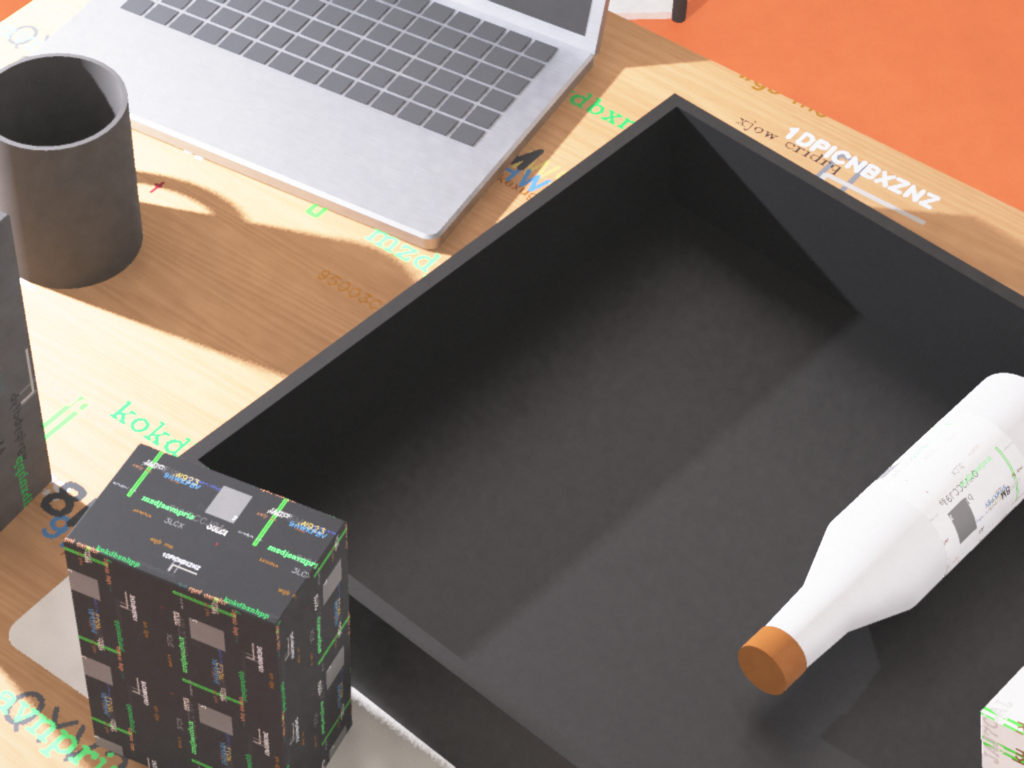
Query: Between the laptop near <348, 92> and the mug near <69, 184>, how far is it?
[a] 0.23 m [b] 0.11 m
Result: [a] 0.23 m
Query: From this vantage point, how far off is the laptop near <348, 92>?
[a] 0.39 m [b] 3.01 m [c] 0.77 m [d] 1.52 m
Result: [d] 1.52 m
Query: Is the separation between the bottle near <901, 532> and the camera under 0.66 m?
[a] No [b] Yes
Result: [a] No
